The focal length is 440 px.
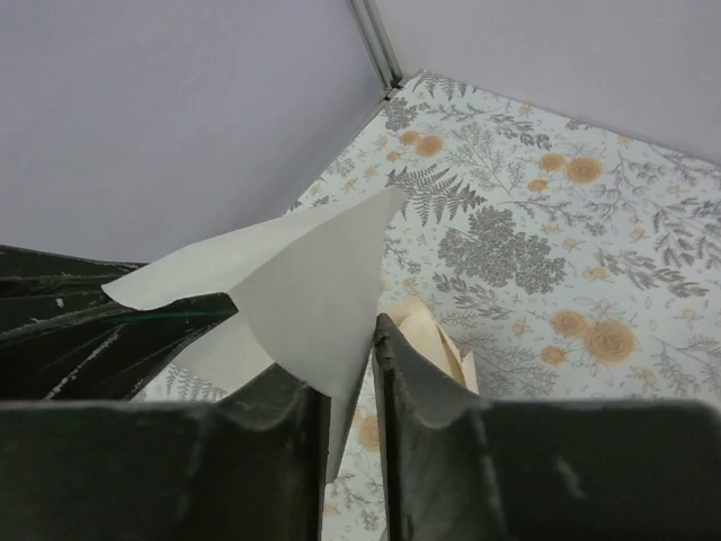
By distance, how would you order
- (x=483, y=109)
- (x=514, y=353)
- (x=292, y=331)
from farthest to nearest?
1. (x=483, y=109)
2. (x=514, y=353)
3. (x=292, y=331)

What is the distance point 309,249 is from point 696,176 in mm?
554

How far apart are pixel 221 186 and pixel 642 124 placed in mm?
574

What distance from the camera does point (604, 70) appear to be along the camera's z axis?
498 millimetres

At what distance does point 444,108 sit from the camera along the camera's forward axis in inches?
26.86

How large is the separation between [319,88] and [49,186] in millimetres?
411

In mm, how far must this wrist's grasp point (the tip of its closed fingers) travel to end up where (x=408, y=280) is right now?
422

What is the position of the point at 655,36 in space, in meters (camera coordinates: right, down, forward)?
(0.292, -0.232, 0.431)

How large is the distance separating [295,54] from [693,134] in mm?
525

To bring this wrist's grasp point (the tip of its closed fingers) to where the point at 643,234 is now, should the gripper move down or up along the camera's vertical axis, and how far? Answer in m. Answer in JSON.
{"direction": "up", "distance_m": 0.058}

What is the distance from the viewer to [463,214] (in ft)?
1.900

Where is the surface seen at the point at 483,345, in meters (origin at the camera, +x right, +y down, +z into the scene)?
(0.139, 0.082, 0.491)

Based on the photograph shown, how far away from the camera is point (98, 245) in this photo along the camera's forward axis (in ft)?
1.968

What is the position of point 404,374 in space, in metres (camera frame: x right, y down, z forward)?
(0.010, 0.021, 0.092)

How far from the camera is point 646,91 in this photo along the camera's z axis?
48.2cm

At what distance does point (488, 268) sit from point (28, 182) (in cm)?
55.0

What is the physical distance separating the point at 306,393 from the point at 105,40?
568mm

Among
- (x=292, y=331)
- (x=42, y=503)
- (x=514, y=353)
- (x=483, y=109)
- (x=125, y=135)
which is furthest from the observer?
(x=483, y=109)

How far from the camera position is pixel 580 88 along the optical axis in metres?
0.541

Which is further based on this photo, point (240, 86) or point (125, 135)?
point (240, 86)

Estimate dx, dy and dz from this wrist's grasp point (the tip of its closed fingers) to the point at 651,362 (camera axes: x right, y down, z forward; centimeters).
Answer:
(28.5, 7.0, 27.3)

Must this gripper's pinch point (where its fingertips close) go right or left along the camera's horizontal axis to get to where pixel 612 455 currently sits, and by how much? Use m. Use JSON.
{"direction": "right", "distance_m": 0.020}

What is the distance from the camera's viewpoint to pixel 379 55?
0.744 metres

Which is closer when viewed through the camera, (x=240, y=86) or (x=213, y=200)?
(x=240, y=86)

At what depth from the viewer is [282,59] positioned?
25.47 inches

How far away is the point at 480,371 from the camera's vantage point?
479 millimetres

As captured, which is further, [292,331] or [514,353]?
[514,353]
